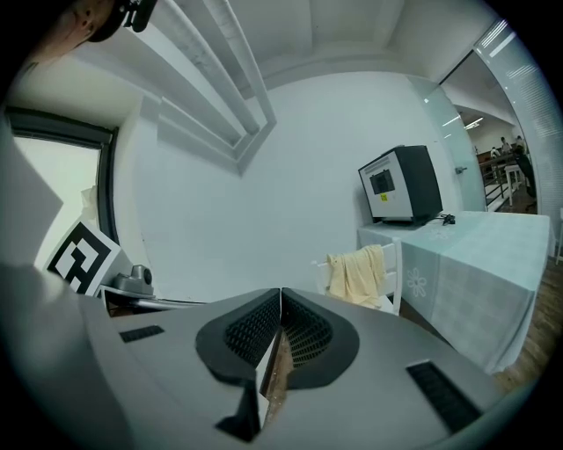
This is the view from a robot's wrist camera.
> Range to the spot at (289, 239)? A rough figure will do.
125 centimeters.
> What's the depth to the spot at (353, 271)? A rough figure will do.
42 centimeters.
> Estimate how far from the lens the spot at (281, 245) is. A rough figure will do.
127 centimeters.
